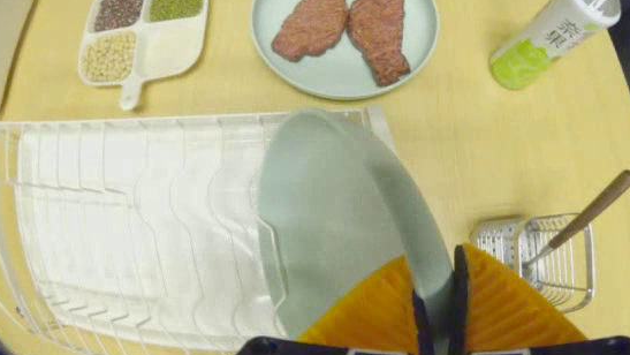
What's the depth of the bottle at pixel (558, 27) in this frame in centimeters?
Answer:
25
Tell me the distance from the camera to the spot at (399, 97). [centimeters]
Answer:
38
Say the depth of the wooden table at pixel (494, 140). [centimeters]
Answer:
37
I want to know how far the wooden table at pixel (494, 140) is from the bottle at pixel (558, 27). [centimeters]
Answer:
16
Need depth of the spot at (373, 332) from the camera. [centimeters]
Answer:
10
Can you tell how far the spot at (264, 15) is from the camera in centimeters?
Answer:
38
Is it more than 55cm from the camera to the spot at (582, 143)? Yes or no?
Answer:
No.
